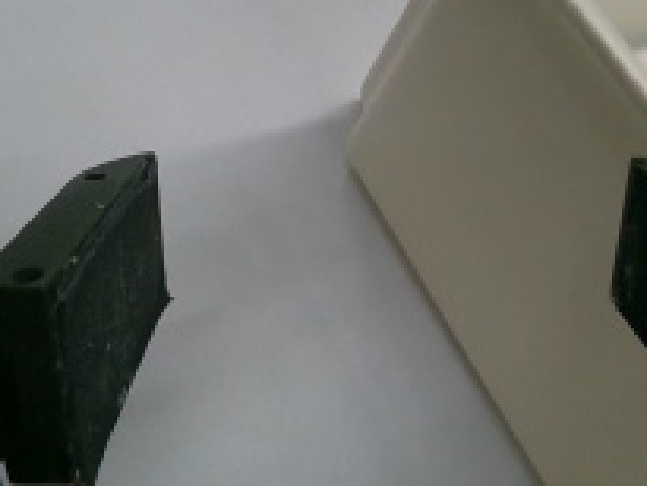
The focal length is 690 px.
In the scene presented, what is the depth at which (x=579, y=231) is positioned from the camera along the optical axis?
128 millimetres

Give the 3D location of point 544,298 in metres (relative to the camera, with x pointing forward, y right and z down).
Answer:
(0.141, 0.045, 0.011)

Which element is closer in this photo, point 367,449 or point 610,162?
point 610,162

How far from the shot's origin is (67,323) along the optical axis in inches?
2.75

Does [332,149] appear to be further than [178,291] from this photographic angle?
Yes

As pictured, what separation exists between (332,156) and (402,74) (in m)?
0.039

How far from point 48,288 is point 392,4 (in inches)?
7.22

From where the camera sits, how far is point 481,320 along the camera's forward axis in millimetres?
159

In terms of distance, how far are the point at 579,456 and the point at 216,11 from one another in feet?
0.481

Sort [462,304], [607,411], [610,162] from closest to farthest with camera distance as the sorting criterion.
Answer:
1. [610,162]
2. [607,411]
3. [462,304]

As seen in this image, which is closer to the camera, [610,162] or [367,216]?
[610,162]

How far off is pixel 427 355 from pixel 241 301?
0.047 meters

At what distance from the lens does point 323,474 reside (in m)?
0.146

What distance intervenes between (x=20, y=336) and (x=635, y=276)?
7.6cm

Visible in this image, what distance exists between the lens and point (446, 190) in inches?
6.06

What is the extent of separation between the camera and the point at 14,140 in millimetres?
152

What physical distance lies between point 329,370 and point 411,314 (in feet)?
0.091

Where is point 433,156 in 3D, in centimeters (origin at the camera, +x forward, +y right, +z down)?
(15.3, 2.5, -2.0)

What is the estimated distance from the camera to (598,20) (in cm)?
10.6

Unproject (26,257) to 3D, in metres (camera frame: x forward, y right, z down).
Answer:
(0.073, -0.031, 0.001)

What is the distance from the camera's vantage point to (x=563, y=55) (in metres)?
0.115

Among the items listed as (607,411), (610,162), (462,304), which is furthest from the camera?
(462,304)

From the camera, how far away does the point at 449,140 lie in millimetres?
148
